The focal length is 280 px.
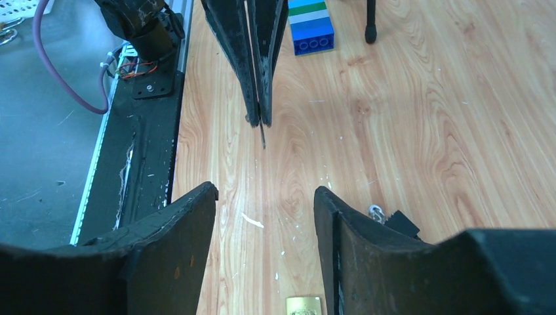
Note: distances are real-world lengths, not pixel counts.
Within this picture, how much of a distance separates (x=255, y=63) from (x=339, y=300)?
10.7 centimetres

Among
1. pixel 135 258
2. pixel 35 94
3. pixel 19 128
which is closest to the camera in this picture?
pixel 135 258

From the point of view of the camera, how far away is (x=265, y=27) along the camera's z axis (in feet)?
0.41

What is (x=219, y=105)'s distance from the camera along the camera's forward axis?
1.439 ft

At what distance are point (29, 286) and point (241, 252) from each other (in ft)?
1.01

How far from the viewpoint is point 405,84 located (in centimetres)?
40.7

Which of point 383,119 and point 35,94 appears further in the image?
point 35,94

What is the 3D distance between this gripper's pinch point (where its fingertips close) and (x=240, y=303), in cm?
21.9

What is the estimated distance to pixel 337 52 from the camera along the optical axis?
17.83 inches

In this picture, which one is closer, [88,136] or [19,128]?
[88,136]

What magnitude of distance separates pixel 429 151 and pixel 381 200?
9.1cm

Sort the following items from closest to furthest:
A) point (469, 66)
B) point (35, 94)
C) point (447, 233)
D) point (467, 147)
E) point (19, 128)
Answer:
point (447, 233), point (467, 147), point (469, 66), point (19, 128), point (35, 94)

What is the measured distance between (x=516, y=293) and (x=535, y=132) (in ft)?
1.44

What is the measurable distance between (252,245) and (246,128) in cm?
16.6

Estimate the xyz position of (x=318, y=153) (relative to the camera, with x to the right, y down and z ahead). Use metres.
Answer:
(0.058, -0.003, 0.378)

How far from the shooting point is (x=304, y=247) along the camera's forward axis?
0.33 metres

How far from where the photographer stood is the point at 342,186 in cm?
35.3

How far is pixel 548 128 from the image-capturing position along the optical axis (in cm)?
34.8

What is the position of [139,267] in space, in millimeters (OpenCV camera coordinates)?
(-33, 27, 68)

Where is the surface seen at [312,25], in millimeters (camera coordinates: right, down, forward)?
(59, -207, 444)

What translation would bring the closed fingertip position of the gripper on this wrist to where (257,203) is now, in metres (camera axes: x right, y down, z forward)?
(-0.017, 0.043, 0.209)

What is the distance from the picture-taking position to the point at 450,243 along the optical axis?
0.124 feet

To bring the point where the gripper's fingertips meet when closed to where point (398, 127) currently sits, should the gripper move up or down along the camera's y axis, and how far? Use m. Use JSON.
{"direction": "up", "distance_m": 0.056}

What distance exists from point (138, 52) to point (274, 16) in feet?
1.42

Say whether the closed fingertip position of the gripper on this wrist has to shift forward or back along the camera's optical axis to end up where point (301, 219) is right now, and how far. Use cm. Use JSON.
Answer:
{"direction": "forward", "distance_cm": 19.3}

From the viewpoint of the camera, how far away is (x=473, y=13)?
17.67 inches

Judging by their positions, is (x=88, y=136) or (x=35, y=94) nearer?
(x=88, y=136)
